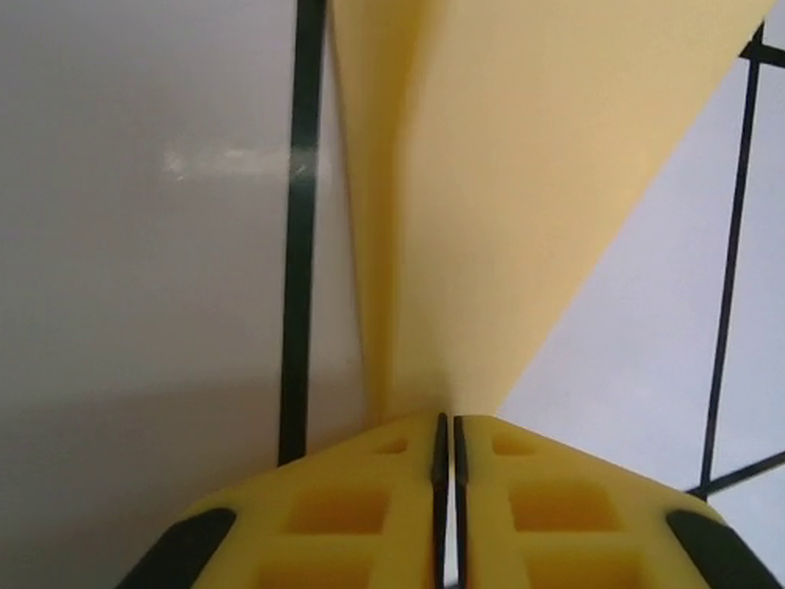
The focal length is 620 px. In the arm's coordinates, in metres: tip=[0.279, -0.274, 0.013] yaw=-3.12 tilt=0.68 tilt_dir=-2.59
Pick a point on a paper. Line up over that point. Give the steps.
Paper: pixel (540, 121)
Where the gripper would land: (431, 428)
Error right in the image ≈ 0.017 m
Error up in the image ≈ 0.048 m
Image right, in the arm's axes = (cos(yaw), sin(yaw)) = (cos(-3.12), sin(-3.12)) = (-1.000, -0.022)
Image up, in the arm's axes = (-sin(yaw), cos(yaw)) = (0.022, -1.000)
Move = error right × image right + error up × image up = 0.017 × (-1.000, -0.022) + 0.048 × (0.022, -1.000) = (-0.016, -0.048) m
Target = tip + move = (0.279, -0.274) + (-0.016, -0.048) = (0.263, -0.322) m
Distance to move = √((-0.016)² + (-0.048)²) = 0.051 m
Lined up before moving (within 0.02 m)? 0.051 ≥ 0.02, so no
